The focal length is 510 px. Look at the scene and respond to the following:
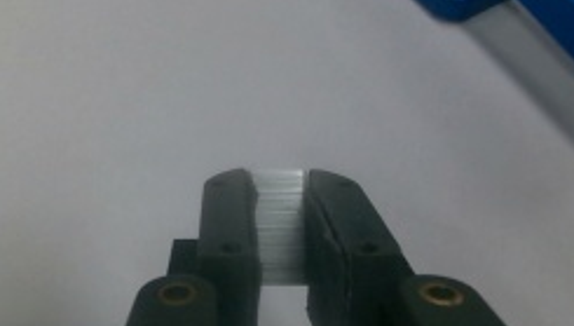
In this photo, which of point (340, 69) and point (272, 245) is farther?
point (340, 69)

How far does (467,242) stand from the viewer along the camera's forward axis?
164mm

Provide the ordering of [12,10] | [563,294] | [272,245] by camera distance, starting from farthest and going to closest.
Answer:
[12,10] → [563,294] → [272,245]

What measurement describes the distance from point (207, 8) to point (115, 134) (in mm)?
66

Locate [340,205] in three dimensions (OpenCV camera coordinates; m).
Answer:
(0.009, 0.007, 0.089)

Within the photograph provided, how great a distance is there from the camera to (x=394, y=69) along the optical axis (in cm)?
19.4

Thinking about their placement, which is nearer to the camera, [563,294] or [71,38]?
[563,294]

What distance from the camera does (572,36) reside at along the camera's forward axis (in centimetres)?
17.2

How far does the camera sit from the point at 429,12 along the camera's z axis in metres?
0.206

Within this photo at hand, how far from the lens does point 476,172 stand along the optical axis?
0.176 metres

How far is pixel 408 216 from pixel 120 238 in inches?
3.65

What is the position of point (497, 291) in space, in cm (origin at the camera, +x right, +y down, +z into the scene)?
(6.2, 3.8, 15.7)

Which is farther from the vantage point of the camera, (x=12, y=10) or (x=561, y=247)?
(x=12, y=10)

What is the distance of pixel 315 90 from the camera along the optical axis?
18.8cm

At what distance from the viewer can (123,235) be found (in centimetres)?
15.9

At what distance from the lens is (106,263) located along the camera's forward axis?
15.5 centimetres

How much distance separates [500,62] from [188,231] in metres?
0.129

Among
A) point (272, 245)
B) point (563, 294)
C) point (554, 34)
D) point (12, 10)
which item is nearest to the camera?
point (272, 245)

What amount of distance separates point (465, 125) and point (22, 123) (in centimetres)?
15.7

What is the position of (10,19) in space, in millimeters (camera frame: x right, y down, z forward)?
(-113, -59, 198)

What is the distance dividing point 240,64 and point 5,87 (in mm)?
89

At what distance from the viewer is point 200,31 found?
0.652ft

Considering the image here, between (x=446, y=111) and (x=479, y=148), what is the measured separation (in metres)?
0.017
